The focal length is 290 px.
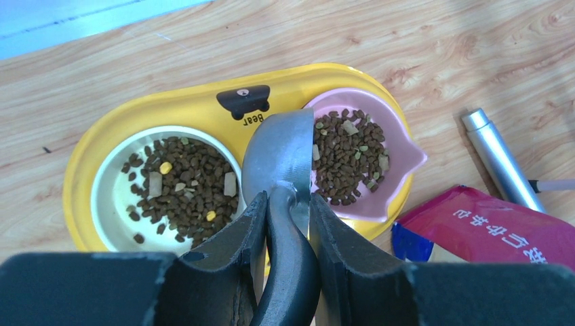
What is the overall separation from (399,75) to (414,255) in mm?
214

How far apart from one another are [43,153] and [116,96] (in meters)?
0.086

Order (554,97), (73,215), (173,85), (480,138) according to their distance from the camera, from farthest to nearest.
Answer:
1. (554,97)
2. (480,138)
3. (173,85)
4. (73,215)

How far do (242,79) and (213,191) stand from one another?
126 millimetres

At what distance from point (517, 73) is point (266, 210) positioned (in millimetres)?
454

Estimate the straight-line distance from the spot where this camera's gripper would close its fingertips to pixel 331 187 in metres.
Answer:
0.164

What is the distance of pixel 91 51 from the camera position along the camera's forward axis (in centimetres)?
28.8

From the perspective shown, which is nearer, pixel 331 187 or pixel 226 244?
pixel 226 244

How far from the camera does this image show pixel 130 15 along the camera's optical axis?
0.985ft

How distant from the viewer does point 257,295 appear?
0.094 meters

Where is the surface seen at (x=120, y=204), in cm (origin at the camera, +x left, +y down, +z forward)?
(15.7, 3.5, 26.5)

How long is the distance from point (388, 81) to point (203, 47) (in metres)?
0.220

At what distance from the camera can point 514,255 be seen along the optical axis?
238 millimetres

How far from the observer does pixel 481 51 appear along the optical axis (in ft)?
1.282

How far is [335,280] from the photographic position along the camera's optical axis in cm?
6.9

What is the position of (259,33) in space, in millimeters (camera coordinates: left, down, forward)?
(37, -147, 325)

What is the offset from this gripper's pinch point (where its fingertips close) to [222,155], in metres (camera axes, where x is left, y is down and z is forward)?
(0.065, -0.027, 0.130)

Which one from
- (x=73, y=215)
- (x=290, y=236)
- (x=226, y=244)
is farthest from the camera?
(x=73, y=215)

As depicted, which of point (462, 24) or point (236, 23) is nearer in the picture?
point (236, 23)

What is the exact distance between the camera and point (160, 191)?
264 mm

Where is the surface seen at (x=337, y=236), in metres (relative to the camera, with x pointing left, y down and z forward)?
(-0.014, 0.022, 0.092)

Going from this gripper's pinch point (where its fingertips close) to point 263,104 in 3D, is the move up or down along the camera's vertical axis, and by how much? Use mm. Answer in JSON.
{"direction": "up", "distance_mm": 76}

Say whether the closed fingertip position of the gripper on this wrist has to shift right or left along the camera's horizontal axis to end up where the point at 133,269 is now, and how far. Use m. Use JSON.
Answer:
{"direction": "left", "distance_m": 0.017}

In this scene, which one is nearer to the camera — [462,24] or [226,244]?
[226,244]

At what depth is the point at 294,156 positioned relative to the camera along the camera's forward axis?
156mm

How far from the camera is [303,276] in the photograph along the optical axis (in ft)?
0.297

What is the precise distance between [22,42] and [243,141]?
9.17 inches
